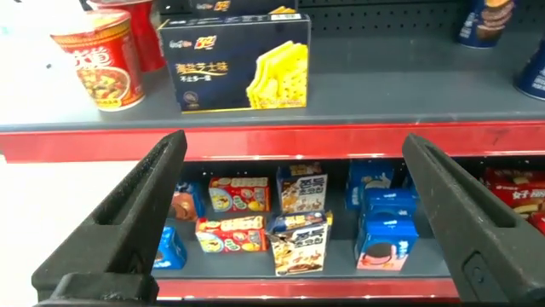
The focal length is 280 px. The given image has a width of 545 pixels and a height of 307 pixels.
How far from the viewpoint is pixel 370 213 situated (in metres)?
0.579

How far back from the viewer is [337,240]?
25.80 inches

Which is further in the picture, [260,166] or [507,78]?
[260,166]

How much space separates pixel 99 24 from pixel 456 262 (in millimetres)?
379

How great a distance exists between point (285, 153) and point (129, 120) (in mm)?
201

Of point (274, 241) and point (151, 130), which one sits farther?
point (274, 241)

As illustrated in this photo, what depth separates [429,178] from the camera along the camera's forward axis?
100 millimetres

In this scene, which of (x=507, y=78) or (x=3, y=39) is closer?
(x=507, y=78)

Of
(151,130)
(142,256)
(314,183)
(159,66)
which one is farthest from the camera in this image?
(314,183)

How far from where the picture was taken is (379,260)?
0.578 meters

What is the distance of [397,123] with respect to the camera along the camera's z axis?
0.329m

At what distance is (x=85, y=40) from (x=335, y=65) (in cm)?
33.6

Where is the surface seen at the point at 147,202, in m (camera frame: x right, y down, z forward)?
(-0.039, 0.014, 0.085)

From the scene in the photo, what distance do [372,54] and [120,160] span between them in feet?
1.387

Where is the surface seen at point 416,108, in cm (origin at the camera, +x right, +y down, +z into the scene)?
(17.6, -5.9, 33.8)

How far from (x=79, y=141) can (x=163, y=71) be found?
0.547 ft

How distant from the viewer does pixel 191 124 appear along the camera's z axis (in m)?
0.339

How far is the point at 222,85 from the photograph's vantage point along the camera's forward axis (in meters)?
0.328

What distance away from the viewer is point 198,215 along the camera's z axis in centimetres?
70.8

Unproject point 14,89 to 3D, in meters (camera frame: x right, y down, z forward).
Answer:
(-0.408, -0.107, 0.431)

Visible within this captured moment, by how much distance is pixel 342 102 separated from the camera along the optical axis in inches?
13.95

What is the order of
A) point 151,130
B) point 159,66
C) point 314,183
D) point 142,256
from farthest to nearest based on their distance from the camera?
point 314,183, point 159,66, point 151,130, point 142,256

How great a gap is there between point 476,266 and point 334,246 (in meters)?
0.605
